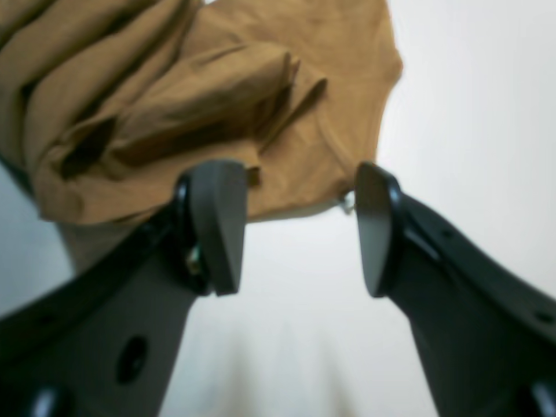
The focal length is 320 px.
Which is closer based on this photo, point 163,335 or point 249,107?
point 163,335

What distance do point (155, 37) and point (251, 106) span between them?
8.2cm

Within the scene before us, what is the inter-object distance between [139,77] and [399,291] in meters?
0.213

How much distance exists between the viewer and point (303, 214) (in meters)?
0.232

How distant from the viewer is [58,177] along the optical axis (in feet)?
0.649

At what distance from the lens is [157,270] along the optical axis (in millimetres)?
79

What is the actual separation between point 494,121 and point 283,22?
19.2cm

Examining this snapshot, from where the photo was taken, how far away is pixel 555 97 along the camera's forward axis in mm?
249

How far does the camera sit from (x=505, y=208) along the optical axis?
0.748 ft

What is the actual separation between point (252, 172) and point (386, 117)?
4.54 inches

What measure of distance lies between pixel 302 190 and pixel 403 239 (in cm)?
15.3

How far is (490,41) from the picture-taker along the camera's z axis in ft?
0.859

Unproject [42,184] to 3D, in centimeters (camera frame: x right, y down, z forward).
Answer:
(-13.5, -1.4, 19.2)

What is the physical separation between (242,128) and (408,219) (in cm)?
17.1

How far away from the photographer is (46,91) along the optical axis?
0.200m

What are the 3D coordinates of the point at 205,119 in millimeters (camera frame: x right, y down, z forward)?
(-46, -58, 209)

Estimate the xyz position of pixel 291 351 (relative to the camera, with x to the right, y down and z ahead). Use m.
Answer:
(0.009, 0.095, 0.210)

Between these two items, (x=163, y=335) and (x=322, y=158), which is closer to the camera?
(x=163, y=335)

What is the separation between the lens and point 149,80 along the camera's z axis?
222 millimetres

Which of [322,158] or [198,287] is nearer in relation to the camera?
[198,287]

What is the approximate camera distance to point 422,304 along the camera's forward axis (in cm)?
7.6
